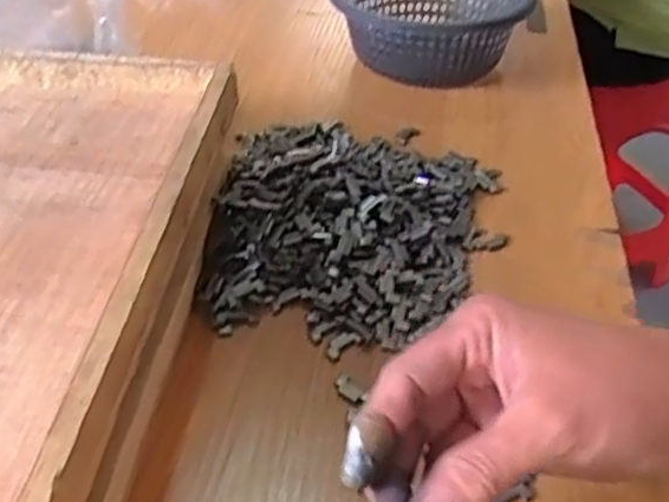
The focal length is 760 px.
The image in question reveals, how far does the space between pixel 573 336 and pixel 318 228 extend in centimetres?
20.0

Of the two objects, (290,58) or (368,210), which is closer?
(368,210)

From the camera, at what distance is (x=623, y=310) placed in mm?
438

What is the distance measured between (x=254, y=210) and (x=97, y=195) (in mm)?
93

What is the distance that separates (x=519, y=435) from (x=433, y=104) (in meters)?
0.408

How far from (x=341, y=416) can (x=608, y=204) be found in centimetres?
25.6

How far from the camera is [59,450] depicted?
25.0 cm

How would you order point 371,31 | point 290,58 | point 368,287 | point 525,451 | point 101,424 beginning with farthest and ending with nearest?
point 290,58, point 371,31, point 368,287, point 101,424, point 525,451

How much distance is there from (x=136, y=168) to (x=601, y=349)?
0.270 meters

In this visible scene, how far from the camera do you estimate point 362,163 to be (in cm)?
49.5

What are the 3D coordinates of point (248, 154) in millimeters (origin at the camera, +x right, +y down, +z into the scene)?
(-61, -69, 549)

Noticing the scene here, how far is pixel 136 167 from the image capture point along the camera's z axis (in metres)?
0.426

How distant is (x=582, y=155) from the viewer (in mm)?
567

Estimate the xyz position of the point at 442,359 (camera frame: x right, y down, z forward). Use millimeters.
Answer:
(37, 37, 262)

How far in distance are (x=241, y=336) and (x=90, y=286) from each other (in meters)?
0.098

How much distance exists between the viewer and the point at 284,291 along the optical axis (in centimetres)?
43.7

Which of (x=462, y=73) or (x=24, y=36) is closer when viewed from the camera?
(x=24, y=36)

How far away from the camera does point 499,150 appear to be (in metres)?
0.565

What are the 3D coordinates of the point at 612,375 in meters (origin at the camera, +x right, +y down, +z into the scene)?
(0.094, 0.042, 0.256)

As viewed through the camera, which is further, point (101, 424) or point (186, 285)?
point (186, 285)

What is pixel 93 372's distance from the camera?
10.89 inches

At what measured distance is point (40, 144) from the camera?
0.441 m

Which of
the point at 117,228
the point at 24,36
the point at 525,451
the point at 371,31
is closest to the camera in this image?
the point at 525,451
